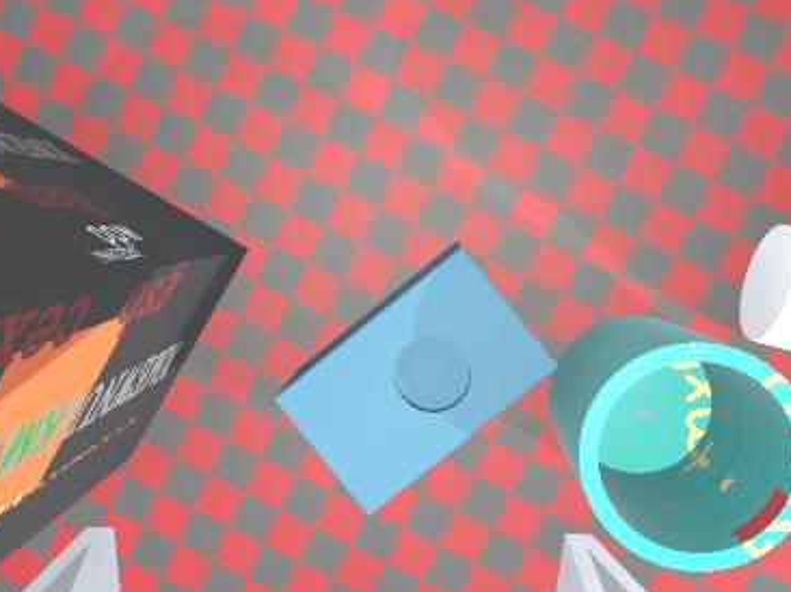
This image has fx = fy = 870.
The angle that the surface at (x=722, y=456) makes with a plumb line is 1 deg.
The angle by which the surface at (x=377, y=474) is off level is 0 deg.
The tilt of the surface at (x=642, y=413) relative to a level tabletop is 0 deg.
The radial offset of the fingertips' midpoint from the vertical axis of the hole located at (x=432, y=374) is 0.02 m.
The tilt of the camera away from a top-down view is 6 deg.
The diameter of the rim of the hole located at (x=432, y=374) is 0.02 m.
